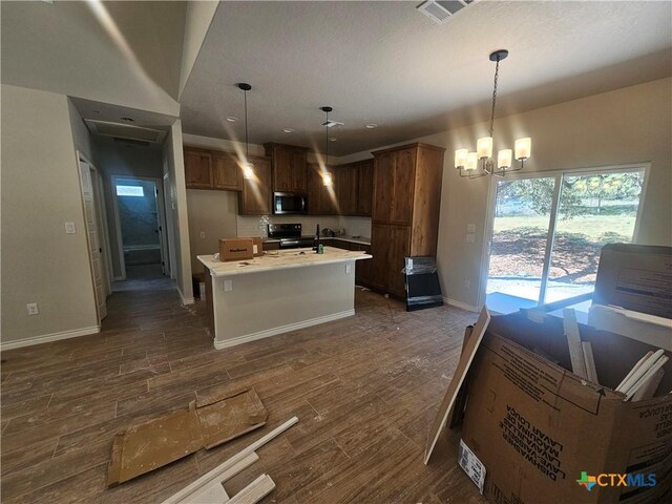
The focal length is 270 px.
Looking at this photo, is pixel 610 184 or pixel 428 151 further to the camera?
pixel 428 151

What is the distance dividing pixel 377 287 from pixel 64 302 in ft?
14.0

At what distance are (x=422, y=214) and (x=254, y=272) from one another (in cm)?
276

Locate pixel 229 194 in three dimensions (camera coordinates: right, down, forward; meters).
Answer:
(-2.06, -1.10, 5.20)

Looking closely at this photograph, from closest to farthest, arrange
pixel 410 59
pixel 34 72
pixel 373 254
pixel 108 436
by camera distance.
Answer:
1. pixel 108 436
2. pixel 410 59
3. pixel 34 72
4. pixel 373 254

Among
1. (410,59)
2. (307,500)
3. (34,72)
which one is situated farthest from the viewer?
(34,72)

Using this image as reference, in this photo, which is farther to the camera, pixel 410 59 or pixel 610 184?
pixel 610 184

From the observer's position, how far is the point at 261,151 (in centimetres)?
545

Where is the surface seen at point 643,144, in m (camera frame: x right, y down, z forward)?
(2.92, -1.02, 2.56)

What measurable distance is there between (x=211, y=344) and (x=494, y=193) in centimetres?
411

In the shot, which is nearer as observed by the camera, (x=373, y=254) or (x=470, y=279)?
(x=470, y=279)

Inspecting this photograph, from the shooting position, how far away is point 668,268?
5.23 feet

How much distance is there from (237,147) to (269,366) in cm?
423

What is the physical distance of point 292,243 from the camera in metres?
5.58

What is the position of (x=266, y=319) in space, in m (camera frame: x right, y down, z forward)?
(-0.82, 0.80, 3.18)

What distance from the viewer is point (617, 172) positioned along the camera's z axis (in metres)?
2.79

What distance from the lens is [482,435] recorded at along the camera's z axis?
145 centimetres

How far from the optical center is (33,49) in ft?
8.30

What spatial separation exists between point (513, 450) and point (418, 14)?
2465 millimetres

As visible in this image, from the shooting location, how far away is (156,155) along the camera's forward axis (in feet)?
18.8

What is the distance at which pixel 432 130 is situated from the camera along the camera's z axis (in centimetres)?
422

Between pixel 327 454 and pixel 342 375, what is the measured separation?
81cm

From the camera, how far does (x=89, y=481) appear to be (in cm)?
150
